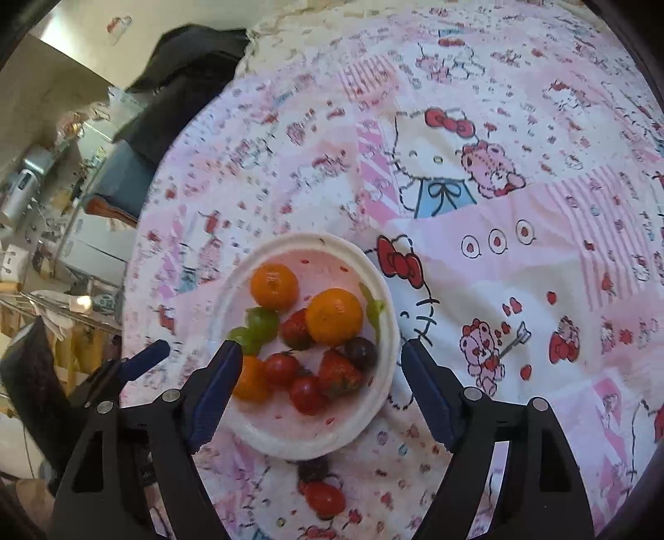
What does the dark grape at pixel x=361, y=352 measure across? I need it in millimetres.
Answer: About 24 mm, judging by the image.
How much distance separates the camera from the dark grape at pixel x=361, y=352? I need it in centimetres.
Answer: I'd estimate 16.8 cm.
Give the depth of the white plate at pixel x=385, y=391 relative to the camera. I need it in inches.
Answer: 5.9 in from the camera.
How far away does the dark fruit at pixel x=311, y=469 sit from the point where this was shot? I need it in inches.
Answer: 6.3 in or so.
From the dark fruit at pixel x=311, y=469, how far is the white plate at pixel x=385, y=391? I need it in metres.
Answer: Looks like 0.094 m.
